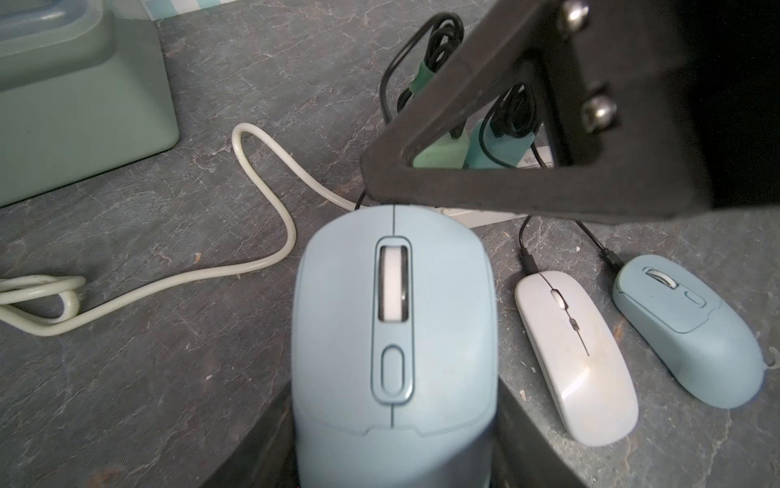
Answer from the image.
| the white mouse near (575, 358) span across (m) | 0.056 |
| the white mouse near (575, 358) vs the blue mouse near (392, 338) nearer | blue mouse |
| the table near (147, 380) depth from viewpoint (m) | 0.188 |
